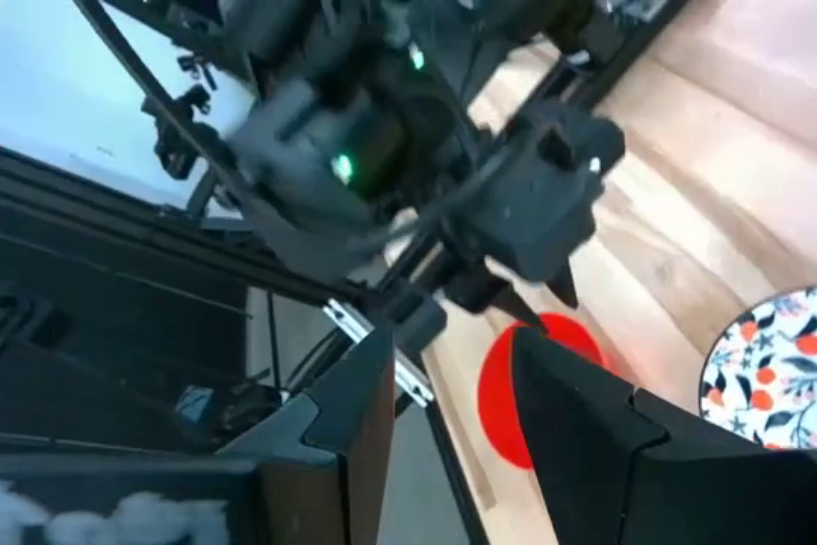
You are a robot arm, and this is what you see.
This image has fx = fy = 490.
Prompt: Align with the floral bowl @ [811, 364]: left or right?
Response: right

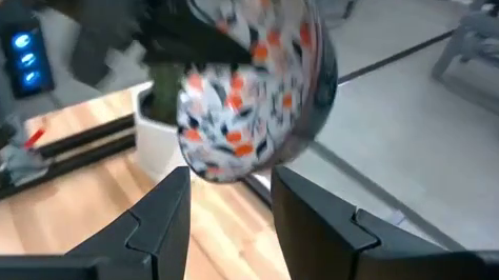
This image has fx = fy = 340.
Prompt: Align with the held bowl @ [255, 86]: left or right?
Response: right

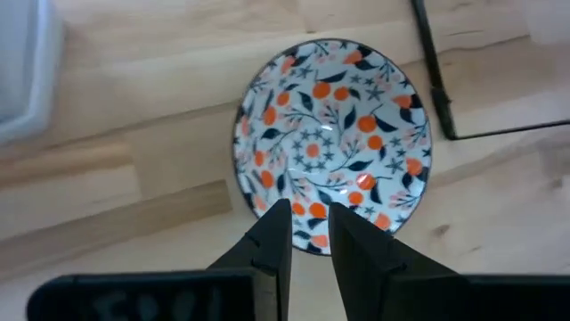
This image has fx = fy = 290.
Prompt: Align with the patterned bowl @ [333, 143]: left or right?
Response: right

